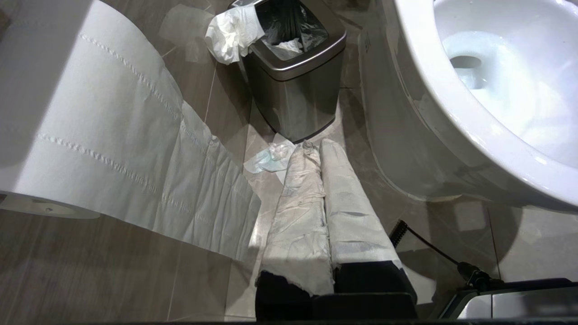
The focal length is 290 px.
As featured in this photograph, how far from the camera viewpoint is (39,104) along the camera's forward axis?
4.70 inches

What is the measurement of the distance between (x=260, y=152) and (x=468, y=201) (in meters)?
0.524

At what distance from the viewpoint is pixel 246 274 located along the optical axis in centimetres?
70.1

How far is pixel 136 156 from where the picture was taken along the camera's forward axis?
6.28 inches

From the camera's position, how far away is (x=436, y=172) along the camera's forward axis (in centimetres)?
48.1

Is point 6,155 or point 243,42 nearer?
point 6,155

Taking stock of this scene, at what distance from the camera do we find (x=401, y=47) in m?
0.391

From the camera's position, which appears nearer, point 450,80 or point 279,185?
point 450,80

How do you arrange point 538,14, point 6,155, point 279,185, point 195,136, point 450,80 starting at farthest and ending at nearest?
point 279,185
point 538,14
point 450,80
point 195,136
point 6,155

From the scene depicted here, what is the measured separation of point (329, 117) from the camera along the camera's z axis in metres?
0.791

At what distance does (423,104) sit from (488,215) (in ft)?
1.420

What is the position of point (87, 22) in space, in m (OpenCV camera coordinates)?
(-0.094, -0.067, 0.135)

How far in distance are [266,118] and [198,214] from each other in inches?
23.99

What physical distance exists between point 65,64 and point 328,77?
571 millimetres

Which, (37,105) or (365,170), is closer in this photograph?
(37,105)

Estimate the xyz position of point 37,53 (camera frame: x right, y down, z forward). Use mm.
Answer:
(-109, -48, 125)

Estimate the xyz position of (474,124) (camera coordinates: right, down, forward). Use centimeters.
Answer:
(20.8, -4.7, 32.7)

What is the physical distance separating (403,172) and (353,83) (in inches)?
14.50

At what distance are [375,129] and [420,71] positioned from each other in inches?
15.50

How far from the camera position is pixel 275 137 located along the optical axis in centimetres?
82.5

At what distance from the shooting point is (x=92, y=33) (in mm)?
136

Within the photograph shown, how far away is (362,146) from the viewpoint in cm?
80.3

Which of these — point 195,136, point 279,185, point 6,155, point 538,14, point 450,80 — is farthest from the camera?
point 279,185
